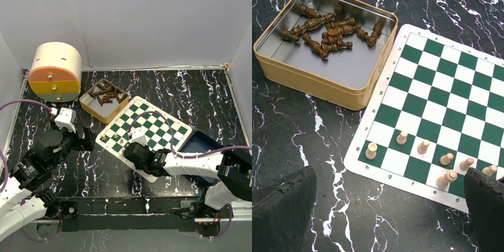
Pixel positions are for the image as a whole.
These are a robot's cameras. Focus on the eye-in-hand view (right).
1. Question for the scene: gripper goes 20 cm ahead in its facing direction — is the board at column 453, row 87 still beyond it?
yes
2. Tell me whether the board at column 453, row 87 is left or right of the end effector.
right
